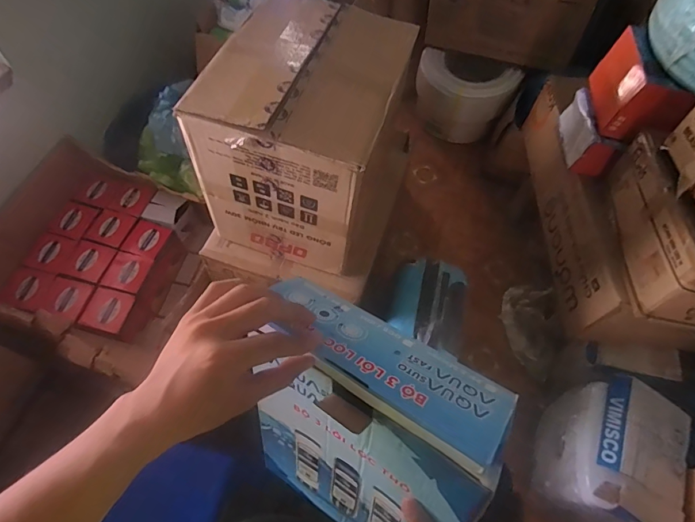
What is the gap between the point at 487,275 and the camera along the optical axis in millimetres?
1704

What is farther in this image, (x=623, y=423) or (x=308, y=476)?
(x=623, y=423)

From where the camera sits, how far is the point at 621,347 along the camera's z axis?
48.14 inches

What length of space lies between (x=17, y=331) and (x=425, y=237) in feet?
4.910

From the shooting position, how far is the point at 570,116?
4.248ft

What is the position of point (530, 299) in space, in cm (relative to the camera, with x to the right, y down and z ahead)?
(69.6, 14.6, 155.7)

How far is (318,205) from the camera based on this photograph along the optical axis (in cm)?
76.2

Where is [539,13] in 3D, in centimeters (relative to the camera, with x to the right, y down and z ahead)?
(79.9, -103.0, 171.8)

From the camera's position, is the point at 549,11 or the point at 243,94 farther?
the point at 549,11

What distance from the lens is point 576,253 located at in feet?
3.953

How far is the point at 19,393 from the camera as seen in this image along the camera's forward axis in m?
1.022

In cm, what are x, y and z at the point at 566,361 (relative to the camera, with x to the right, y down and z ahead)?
(75.3, 34.5, 140.8)

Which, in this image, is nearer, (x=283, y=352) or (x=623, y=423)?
(x=283, y=352)

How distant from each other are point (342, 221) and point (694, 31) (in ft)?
3.025

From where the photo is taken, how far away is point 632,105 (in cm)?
108.3

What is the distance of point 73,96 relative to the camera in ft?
4.254

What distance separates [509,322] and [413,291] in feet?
2.338

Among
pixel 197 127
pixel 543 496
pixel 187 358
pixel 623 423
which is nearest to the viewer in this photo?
pixel 187 358

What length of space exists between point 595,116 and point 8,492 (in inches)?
56.43

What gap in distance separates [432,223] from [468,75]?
2.433 ft

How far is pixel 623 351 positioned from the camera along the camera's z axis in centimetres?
123.3

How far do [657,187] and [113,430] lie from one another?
116.0cm

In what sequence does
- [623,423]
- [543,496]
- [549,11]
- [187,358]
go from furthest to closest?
[549,11], [543,496], [623,423], [187,358]
